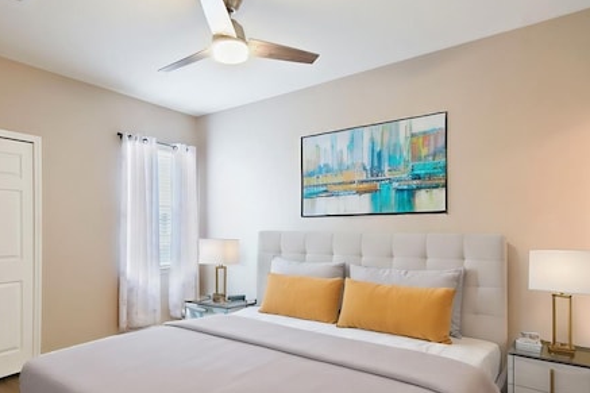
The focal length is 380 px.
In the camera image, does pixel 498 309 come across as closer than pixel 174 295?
Yes

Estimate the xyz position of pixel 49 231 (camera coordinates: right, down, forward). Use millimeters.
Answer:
(-2290, 324, 3249)

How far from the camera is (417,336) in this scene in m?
2.59

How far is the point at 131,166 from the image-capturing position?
392 centimetres

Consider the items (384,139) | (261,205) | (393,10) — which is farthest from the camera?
(261,205)

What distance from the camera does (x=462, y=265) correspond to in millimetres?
2996

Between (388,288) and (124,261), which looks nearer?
(388,288)

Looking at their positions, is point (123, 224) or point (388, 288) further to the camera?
point (123, 224)

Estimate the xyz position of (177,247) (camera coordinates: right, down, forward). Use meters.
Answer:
(-1.41, 0.61, 4.33)

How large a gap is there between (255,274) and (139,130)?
2.07 meters

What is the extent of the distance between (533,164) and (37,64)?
4.07m

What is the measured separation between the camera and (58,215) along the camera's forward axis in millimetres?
3327

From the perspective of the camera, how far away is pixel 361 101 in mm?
3702

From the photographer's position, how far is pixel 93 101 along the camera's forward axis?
146 inches

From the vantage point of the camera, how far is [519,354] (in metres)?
2.54

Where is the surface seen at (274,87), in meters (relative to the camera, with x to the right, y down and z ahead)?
(-0.24, -1.10, 4.01)

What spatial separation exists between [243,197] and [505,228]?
2546 millimetres

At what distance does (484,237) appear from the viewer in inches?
116

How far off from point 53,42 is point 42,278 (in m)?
2.01

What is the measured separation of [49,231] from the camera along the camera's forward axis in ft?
10.7

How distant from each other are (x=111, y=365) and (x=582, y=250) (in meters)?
3.01

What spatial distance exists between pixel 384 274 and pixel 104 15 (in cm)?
274

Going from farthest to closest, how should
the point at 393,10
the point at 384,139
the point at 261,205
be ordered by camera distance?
the point at 261,205 > the point at 384,139 > the point at 393,10
